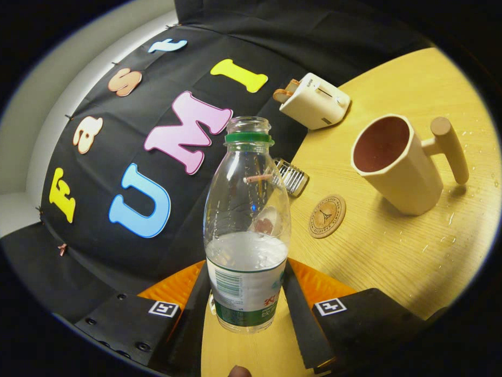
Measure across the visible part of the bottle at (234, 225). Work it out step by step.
Physical size ~ 5.6 cm
Edge pixels: (203, 225), (290, 225)
Apparent size = 290 - 203 = 87 px
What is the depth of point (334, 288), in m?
0.085
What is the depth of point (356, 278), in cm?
16.9
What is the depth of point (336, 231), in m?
0.265
